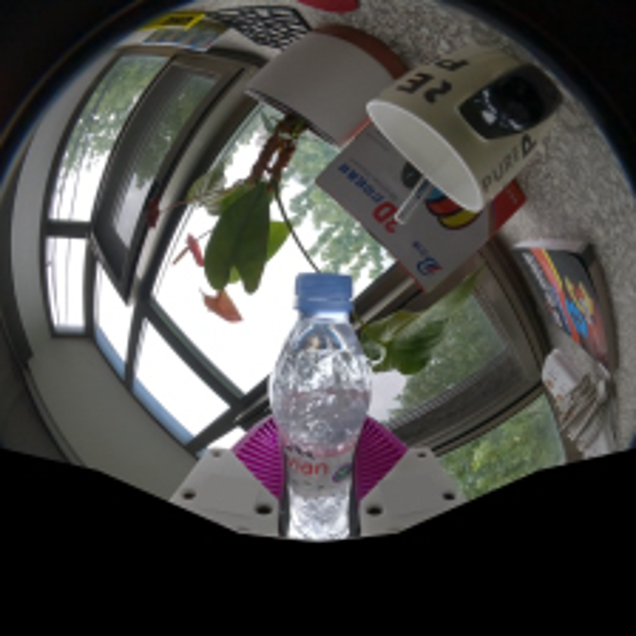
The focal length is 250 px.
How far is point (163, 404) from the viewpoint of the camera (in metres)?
1.400

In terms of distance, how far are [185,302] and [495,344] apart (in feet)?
3.727

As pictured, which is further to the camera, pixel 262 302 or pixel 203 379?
pixel 203 379

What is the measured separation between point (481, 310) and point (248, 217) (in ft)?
2.095

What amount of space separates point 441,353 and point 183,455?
1.956m

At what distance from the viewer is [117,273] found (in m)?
0.834

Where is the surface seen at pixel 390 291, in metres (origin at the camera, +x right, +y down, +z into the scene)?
(0.193, -0.070, 0.646)

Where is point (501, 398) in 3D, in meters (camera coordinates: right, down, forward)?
(0.606, 0.271, 0.619)

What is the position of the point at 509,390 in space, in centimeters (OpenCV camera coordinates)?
(63.3, 24.3, 60.8)

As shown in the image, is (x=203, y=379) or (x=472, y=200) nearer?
(x=472, y=200)

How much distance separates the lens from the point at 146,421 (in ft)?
4.835

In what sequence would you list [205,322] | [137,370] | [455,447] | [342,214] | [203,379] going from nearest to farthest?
[342,214] → [455,447] → [205,322] → [203,379] → [137,370]

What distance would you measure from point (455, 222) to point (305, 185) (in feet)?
1.544

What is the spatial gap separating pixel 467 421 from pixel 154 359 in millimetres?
1529

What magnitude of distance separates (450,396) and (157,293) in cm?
125.8

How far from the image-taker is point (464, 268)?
19.23 inches

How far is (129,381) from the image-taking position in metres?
1.415

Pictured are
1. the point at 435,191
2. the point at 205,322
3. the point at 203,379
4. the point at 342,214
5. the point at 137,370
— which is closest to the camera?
the point at 435,191

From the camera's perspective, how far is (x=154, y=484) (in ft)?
3.899

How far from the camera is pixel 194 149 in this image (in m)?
0.551

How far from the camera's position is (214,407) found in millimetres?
1187

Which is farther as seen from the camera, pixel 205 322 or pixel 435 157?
pixel 205 322

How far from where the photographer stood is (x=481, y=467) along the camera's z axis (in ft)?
2.130
